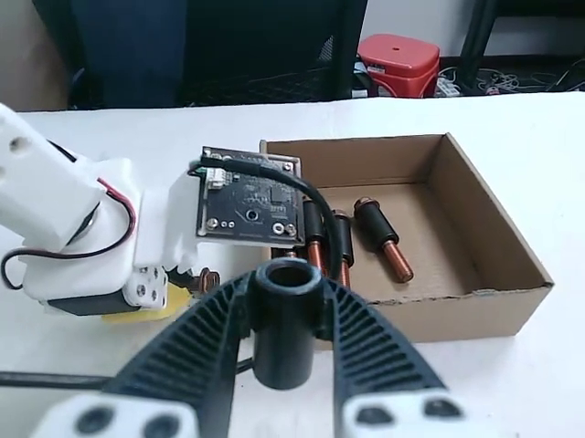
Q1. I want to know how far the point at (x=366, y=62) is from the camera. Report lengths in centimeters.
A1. 134.2 cm.

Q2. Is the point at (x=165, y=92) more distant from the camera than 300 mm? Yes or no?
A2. Yes.

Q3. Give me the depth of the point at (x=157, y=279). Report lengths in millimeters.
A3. 203 mm.

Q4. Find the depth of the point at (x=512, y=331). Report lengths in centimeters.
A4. 24.6 cm.

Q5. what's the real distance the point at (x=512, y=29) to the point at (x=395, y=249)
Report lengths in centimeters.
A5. 221.5 cm.

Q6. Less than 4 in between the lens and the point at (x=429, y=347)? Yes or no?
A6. No.

